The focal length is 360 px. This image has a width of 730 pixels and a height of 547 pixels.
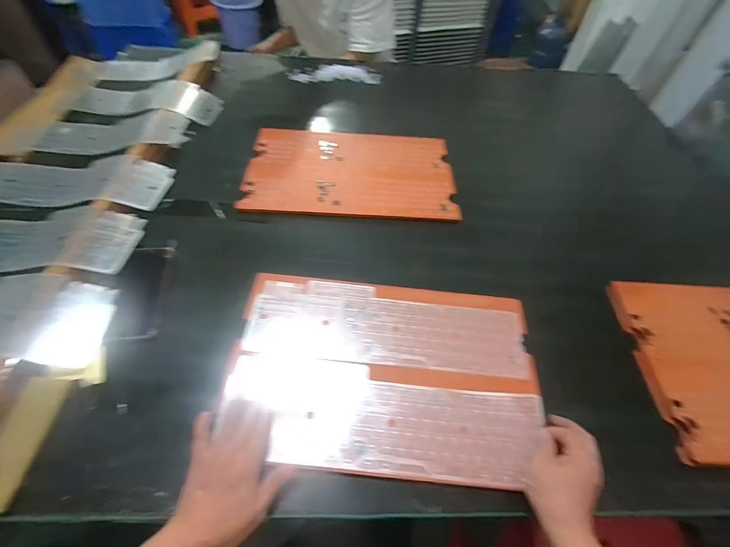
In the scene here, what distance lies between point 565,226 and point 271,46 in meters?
1.121

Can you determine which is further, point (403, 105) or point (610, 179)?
point (403, 105)

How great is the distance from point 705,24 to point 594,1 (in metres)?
0.517

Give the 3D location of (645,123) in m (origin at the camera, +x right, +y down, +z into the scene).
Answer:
(0.801, -0.427, 1.023)

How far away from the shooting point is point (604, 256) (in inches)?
37.35

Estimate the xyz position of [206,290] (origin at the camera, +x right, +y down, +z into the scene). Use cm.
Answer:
(-25.9, 2.7, 58.6)

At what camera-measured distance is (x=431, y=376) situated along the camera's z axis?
0.508 meters

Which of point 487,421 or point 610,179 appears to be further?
point 610,179

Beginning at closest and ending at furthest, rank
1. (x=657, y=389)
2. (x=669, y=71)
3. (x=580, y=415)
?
1. (x=657, y=389)
2. (x=580, y=415)
3. (x=669, y=71)

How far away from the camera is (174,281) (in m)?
0.568

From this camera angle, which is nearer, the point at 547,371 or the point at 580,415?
the point at 580,415

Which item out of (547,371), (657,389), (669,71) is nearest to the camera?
(657,389)

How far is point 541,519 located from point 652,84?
7.029ft

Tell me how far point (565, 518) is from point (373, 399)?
238mm

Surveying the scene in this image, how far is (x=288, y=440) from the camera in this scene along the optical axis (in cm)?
43.0

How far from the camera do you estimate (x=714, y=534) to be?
3.098ft

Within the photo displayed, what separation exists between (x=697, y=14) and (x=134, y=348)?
2299 millimetres

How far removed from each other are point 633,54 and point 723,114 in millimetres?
1042

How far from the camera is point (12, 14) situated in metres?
0.938

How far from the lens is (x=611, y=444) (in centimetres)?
86.9

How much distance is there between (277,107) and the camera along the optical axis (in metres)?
1.022

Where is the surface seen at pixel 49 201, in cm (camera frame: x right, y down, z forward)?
(-57.3, -13.1, 65.2)

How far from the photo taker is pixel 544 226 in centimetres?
108.1
